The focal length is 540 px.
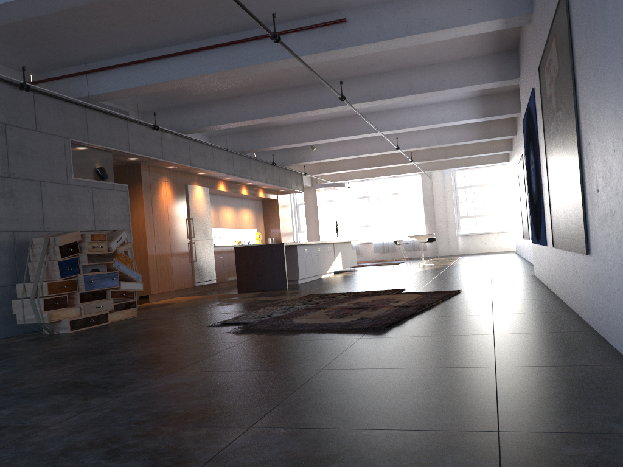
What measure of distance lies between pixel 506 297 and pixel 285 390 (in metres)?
4.30

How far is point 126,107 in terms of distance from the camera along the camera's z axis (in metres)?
11.0

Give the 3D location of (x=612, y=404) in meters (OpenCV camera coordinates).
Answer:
(1.24, 0.71, 2.41)

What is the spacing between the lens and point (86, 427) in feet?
8.82

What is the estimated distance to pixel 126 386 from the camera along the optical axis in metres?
3.52

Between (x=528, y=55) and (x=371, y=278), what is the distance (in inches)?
240

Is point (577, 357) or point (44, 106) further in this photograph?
point (44, 106)

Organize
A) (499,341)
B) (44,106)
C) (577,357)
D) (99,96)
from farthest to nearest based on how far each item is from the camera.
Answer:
1. (99,96)
2. (44,106)
3. (499,341)
4. (577,357)

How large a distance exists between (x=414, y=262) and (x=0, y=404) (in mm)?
16826

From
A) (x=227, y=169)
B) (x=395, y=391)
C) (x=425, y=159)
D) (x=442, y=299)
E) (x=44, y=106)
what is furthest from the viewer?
(x=425, y=159)

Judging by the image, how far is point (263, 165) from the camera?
49.2 ft

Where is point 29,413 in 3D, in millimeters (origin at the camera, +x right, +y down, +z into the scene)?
(-1726, 952, 3052)

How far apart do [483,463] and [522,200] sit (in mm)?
13764

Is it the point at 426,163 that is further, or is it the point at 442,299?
the point at 426,163

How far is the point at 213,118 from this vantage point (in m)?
11.0

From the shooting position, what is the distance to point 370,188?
24836 millimetres

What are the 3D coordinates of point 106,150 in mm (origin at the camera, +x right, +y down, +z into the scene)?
(-3787, -1577, 8957)

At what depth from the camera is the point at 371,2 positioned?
7081 mm

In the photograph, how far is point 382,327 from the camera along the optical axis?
4.92m

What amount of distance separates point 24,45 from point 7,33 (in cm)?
45

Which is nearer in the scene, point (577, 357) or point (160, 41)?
point (577, 357)

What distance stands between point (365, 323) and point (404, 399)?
2.55 m

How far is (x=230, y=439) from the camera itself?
2.35 metres
